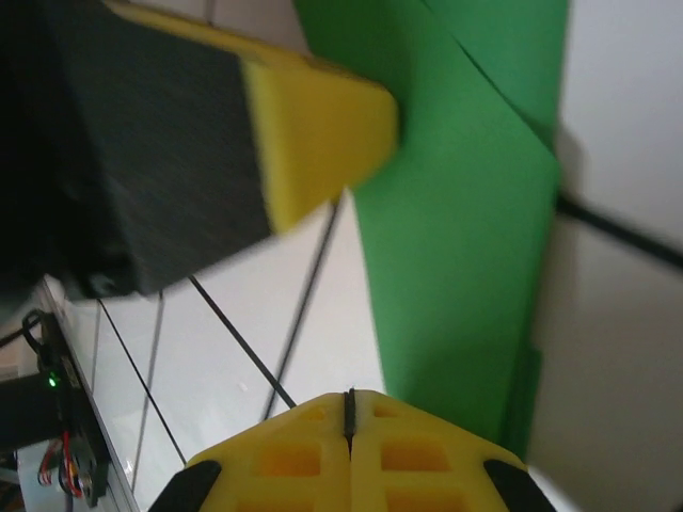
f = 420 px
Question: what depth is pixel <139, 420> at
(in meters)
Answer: The camera is 0.274 m from pixel <139, 420>.

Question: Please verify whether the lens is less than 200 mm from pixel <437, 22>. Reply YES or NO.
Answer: YES.

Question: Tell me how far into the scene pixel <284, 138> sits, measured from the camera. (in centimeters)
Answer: Maybe 7.9 cm.

